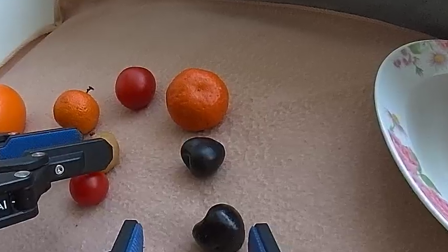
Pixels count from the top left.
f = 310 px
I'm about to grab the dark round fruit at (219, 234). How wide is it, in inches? about 1.0 inches
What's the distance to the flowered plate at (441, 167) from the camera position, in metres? about 0.133 metres
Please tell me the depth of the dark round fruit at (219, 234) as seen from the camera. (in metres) about 0.138 metres
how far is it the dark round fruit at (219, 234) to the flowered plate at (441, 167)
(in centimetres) about 13.3 centimetres
